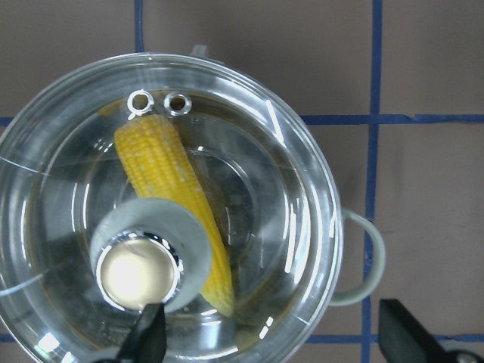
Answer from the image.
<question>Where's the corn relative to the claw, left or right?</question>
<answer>left</answer>
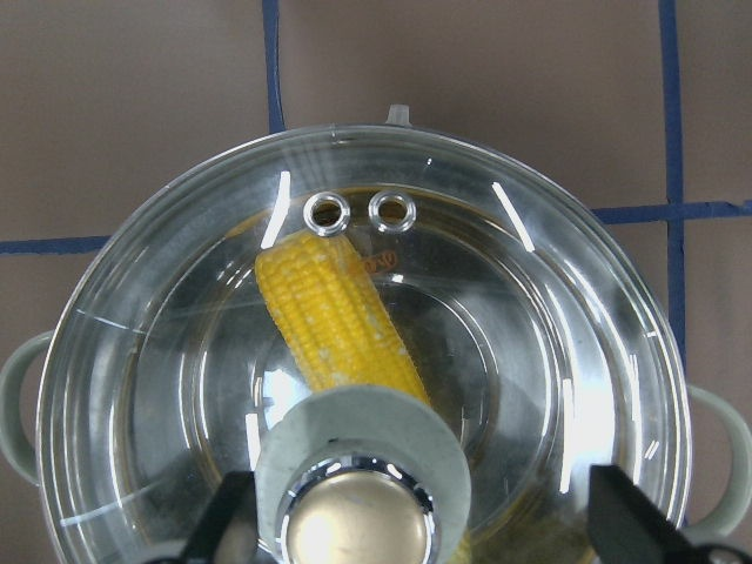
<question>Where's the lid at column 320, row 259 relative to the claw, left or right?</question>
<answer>left</answer>
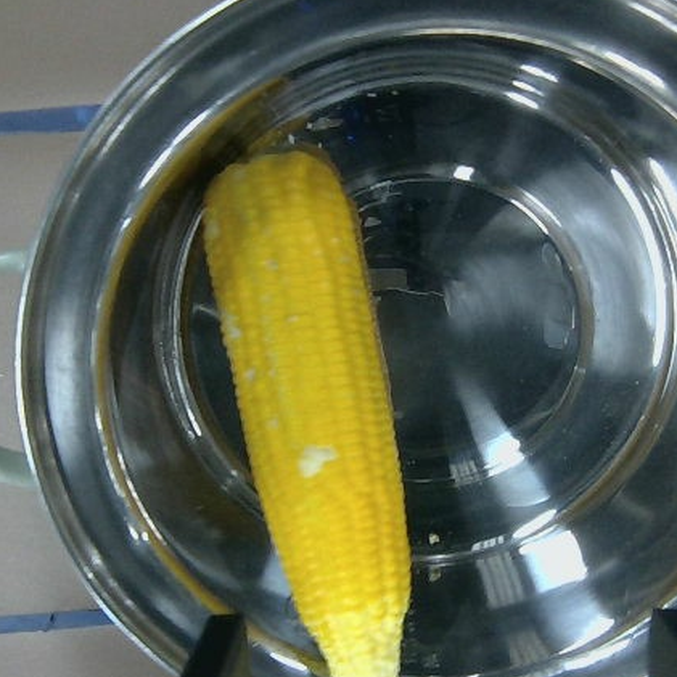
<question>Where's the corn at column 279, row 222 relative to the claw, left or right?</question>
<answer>left</answer>
